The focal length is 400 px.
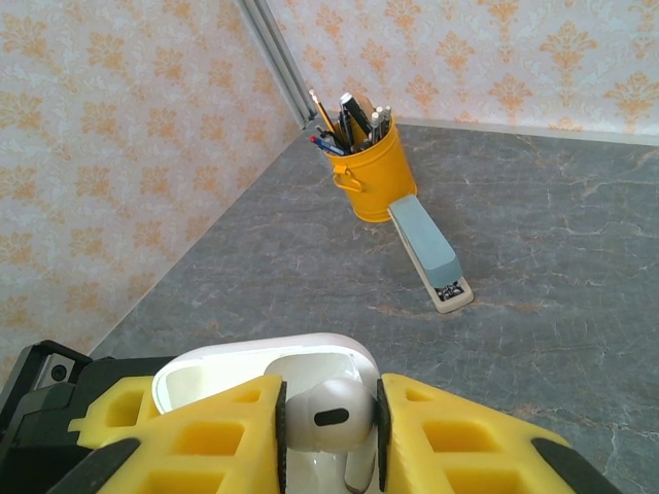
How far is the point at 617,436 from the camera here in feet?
0.964

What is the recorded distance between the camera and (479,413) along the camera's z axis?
0.071 metres

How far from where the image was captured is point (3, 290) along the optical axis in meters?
0.566

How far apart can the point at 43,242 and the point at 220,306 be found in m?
0.287

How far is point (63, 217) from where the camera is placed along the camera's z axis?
596 mm

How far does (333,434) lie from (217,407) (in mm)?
27

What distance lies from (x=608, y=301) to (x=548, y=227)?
10.2 centimetres

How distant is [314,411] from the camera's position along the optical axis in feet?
0.289

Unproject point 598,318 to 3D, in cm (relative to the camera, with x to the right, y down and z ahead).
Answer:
(23.4, 6.6, 35.2)

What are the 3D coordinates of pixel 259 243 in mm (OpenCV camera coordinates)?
(-111, 0, 609)

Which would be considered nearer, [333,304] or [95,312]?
[333,304]

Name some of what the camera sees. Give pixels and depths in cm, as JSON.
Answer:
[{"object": "white earbud", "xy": [321, 396], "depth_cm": 8.9}]

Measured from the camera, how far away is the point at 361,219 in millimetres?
553

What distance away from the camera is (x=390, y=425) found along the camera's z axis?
7.5 centimetres

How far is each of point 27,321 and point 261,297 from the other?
0.372 metres

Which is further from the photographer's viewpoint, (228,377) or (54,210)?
(54,210)

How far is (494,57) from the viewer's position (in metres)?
0.525

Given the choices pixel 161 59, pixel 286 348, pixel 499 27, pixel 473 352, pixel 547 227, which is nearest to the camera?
pixel 286 348
